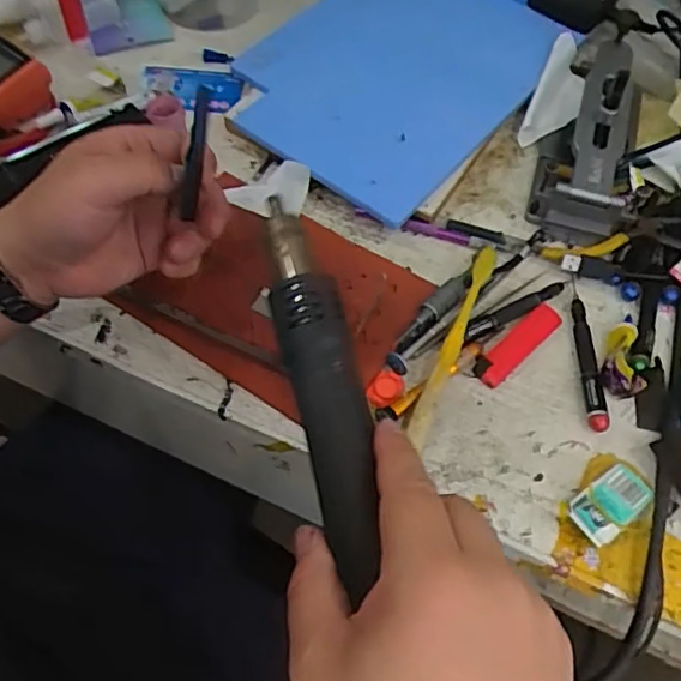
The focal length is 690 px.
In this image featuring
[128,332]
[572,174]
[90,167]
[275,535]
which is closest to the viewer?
[90,167]

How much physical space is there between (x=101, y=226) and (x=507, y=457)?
11.48 inches

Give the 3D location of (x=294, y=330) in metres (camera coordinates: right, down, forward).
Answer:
(-0.021, -0.005, 0.321)

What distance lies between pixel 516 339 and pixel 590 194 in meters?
0.13

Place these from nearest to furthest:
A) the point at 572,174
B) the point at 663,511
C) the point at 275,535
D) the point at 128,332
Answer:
the point at 663,511 < the point at 128,332 < the point at 572,174 < the point at 275,535

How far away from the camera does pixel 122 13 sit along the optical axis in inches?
26.42

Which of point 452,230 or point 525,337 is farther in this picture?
point 452,230

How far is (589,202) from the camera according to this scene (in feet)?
1.75

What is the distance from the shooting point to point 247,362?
475 millimetres

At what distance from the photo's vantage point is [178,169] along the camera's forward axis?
40.9 centimetres

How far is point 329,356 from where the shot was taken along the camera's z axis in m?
0.31

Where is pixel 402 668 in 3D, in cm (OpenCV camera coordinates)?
(2.0, 10.5, 22.1)

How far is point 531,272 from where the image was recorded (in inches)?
21.18

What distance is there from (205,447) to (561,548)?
292 millimetres

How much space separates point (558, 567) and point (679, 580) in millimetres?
73

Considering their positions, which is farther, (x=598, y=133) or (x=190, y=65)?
(x=190, y=65)

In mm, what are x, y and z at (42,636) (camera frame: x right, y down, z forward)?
(-227, 226, 527)

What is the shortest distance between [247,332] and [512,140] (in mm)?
319

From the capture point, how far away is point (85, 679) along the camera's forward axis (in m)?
0.52

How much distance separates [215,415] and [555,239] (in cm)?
30.4

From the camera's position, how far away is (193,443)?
22.57 inches

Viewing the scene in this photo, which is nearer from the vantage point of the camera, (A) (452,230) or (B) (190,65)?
(A) (452,230)

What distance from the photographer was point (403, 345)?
485 millimetres
